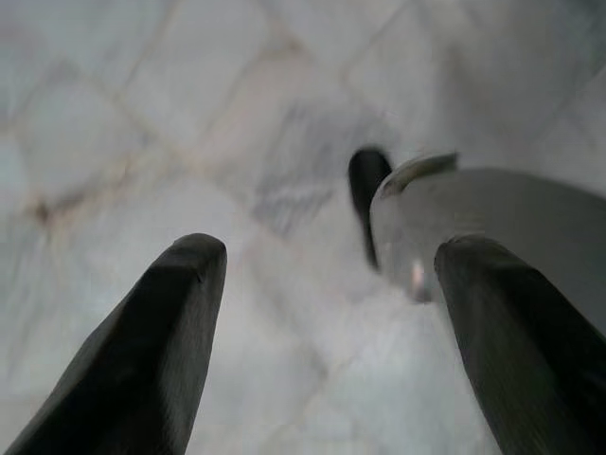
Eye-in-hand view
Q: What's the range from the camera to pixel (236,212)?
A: 60.8 centimetres.
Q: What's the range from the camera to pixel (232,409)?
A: 64.7 centimetres.
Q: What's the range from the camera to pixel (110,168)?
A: 60.9 centimetres.
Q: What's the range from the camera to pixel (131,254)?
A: 62.4 centimetres.
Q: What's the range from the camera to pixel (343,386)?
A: 63.2 centimetres.
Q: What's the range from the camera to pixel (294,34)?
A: 57.3 centimetres.
